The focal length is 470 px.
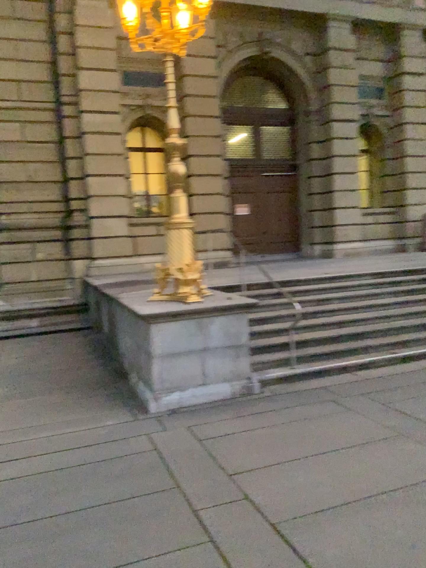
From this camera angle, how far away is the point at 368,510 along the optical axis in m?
3.09

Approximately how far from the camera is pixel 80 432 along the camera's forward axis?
468 centimetres

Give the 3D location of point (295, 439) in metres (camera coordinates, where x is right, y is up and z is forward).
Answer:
(0.75, -1.46, 4.27)

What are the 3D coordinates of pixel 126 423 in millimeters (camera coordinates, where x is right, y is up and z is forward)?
(-881, -1504, 4863)

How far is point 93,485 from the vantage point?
362 centimetres

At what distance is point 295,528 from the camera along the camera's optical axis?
295 cm

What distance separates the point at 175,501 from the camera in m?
3.35

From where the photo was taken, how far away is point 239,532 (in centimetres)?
295

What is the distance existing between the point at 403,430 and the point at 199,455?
1855mm

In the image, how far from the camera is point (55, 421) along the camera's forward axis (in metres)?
4.97

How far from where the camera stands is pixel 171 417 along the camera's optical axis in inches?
196

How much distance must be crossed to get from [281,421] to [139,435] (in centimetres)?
140

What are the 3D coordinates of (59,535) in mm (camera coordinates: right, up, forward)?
(-972, -1641, 3016)

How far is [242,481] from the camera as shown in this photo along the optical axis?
358 centimetres
